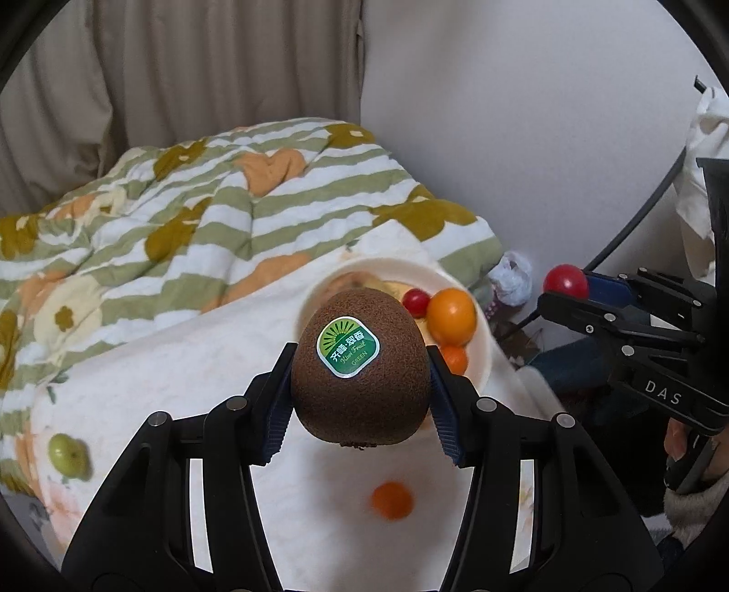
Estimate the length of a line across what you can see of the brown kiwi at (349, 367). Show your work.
Physical span ≈ 4.7 cm
Edges: (291, 370), (429, 364)
Span in the image = sqrt((429 - 291)^2 + (370 - 364)^2) = 138 px
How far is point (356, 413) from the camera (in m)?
0.079
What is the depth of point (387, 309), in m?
0.098
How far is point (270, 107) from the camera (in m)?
1.091
